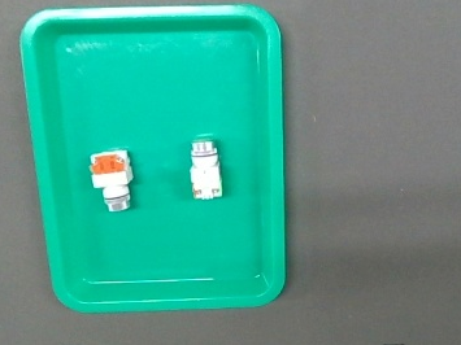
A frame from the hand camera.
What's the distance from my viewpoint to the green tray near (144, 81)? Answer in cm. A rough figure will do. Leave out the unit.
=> 54
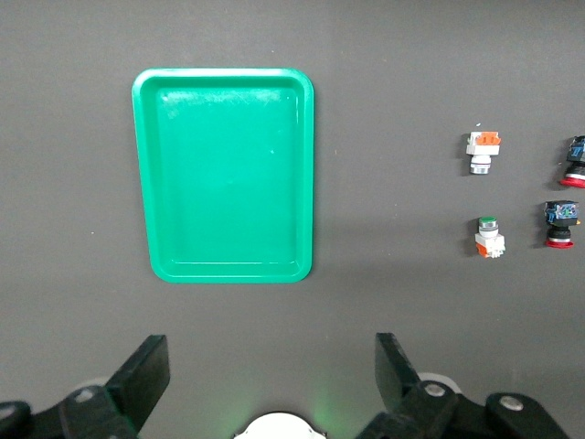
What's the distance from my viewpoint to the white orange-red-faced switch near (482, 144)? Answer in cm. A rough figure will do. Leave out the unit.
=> 53
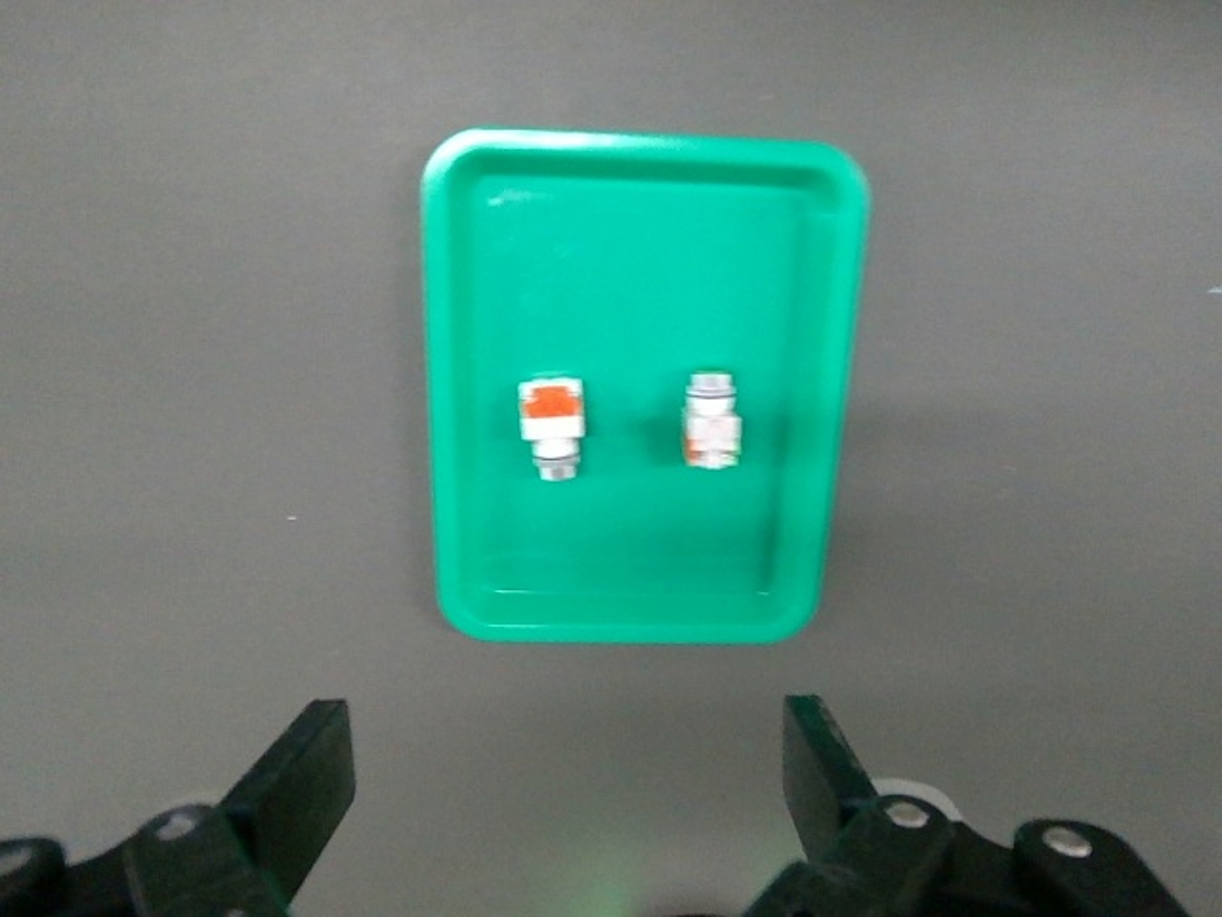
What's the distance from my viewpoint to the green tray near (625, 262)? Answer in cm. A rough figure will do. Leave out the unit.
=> 47
